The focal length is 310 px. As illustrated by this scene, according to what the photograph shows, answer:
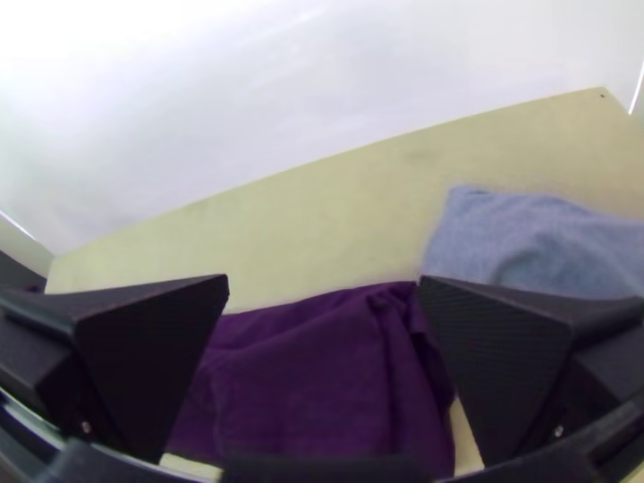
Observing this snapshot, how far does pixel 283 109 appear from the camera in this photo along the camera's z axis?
43.5cm

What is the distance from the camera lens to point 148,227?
0.444 metres

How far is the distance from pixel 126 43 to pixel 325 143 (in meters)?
0.364

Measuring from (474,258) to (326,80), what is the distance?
328mm

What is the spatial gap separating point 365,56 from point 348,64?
0.027 metres

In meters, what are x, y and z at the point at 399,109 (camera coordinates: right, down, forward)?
(0.122, -0.205, 0.440)

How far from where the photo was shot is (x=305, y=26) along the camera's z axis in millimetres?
321

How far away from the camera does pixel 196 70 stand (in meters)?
0.360

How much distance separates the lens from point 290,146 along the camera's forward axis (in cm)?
50.0

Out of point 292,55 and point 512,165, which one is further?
point 292,55

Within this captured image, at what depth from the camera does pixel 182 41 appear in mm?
318

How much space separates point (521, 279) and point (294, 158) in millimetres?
427

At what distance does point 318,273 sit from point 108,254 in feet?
1.375

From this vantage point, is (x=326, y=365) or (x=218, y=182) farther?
(x=218, y=182)

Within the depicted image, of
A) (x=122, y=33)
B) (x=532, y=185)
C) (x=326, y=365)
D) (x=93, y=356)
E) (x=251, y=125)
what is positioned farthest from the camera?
(x=251, y=125)

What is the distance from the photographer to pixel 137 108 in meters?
0.400

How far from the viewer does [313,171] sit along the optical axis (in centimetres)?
36.4

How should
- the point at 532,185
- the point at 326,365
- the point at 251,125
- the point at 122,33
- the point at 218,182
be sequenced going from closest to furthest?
the point at 326,365 → the point at 532,185 → the point at 122,33 → the point at 251,125 → the point at 218,182

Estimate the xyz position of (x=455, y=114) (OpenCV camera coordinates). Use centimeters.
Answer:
(22.4, -20.6, 44.5)

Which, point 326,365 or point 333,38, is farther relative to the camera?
point 333,38

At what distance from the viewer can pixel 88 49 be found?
0.948ft

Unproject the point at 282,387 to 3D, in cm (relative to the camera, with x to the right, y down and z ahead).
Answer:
(-3.2, 11.8, 22.5)

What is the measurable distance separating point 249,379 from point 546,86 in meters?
0.604
